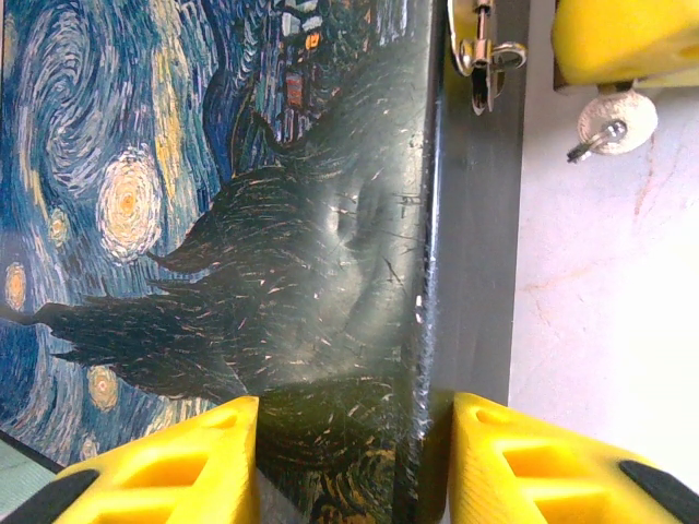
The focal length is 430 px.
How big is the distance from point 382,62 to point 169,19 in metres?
0.060

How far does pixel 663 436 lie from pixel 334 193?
0.392 ft

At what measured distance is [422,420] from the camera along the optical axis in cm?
7.3

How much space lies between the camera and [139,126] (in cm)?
11.1

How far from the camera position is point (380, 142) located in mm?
78

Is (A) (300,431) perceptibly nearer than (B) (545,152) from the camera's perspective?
Yes

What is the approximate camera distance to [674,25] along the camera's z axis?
65 mm

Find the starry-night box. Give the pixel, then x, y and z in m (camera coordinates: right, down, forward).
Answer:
(218,218), at (-0.029, -0.009, 0.096)

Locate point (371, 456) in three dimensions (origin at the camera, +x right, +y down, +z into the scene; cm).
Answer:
(0.4, 3.5, 7.7)

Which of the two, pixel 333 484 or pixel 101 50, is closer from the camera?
pixel 333 484

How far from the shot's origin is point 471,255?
8.9cm

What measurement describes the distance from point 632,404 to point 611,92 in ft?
0.294

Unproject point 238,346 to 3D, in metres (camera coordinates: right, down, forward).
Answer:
(-0.024, 0.018, 0.092)

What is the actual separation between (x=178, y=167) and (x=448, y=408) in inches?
3.20

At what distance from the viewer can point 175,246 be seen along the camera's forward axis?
0.103 meters

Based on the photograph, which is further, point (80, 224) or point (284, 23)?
point (80, 224)

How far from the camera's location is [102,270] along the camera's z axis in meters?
0.118

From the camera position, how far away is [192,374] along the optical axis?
0.100 meters
